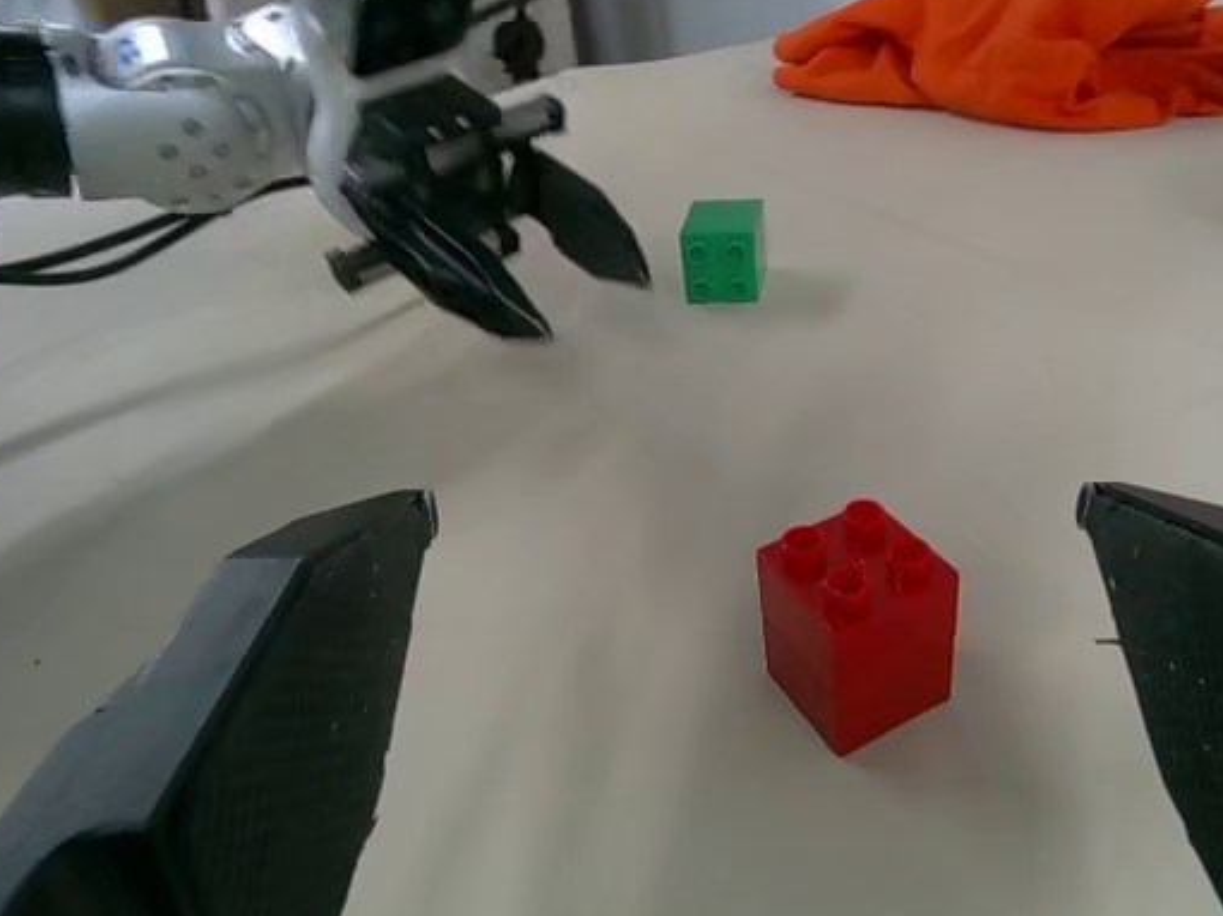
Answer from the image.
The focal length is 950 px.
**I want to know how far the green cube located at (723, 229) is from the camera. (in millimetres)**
382 mm

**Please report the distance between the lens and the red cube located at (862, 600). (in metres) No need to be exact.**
0.19 m

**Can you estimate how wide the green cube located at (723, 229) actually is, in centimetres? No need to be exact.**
3 cm

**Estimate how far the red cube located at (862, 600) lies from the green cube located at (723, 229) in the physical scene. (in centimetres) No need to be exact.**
23 cm

